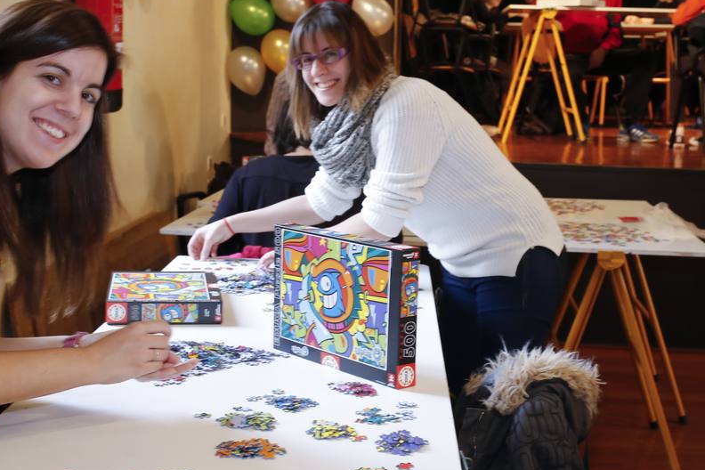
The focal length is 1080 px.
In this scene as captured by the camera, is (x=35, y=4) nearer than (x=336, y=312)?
Yes

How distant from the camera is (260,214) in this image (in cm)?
250

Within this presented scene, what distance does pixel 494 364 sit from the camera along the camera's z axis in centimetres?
160

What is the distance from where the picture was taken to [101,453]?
1393mm

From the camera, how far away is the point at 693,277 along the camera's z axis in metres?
4.74

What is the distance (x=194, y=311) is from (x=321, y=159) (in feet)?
1.85

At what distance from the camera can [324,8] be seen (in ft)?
7.56

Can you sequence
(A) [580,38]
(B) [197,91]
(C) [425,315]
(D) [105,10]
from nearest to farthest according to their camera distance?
(C) [425,315] < (D) [105,10] < (B) [197,91] < (A) [580,38]

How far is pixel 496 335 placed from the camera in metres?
2.39

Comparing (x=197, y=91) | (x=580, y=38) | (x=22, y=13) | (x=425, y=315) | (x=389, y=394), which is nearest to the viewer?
(x=22, y=13)

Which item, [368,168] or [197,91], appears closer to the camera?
[368,168]

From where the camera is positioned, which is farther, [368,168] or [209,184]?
[209,184]

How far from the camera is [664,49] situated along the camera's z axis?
8.78m

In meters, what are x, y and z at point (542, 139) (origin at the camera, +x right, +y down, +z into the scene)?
(1.16, -0.58, 6.60)

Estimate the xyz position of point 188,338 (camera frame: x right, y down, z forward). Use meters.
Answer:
(-0.29, 0.18, 1.91)

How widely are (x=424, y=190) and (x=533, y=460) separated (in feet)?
3.31

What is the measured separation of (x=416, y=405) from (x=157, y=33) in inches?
135

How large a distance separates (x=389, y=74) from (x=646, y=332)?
2.79 m

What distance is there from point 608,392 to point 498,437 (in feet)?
9.46

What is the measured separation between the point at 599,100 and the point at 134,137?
520 centimetres

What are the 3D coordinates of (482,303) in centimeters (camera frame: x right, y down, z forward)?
(29, 15, 240)

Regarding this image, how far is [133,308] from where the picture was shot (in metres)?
1.98

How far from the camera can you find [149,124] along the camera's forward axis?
4.67m
